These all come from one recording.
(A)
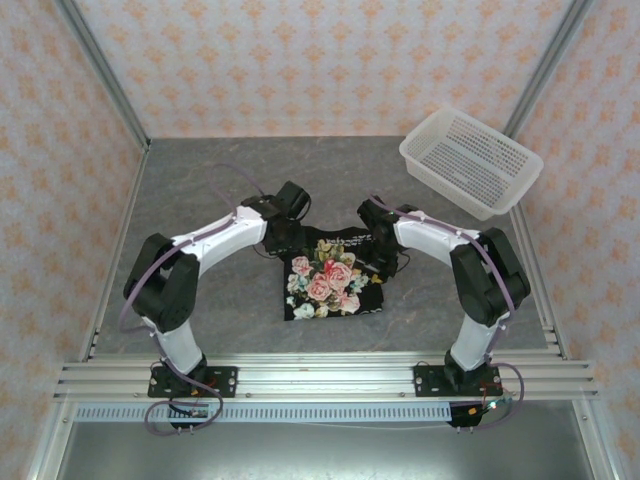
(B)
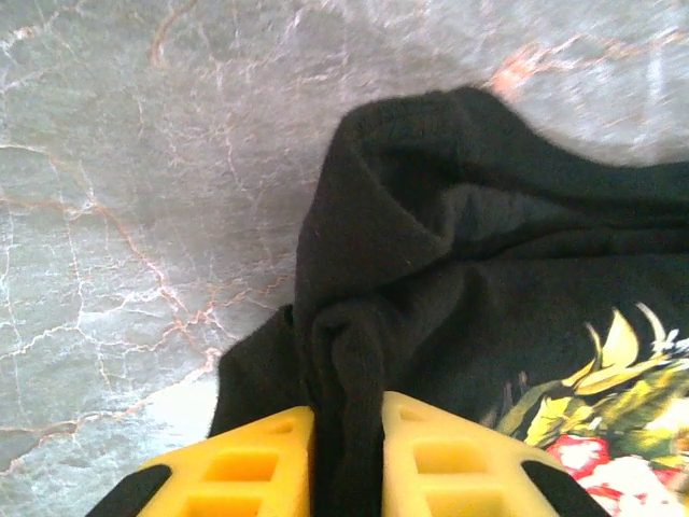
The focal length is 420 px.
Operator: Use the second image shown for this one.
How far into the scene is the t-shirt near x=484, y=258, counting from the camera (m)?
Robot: 0.158 meters
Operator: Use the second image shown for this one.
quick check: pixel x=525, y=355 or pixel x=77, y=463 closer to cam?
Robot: pixel x=525, y=355
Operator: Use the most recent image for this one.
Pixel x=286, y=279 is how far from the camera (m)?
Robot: 0.155 meters
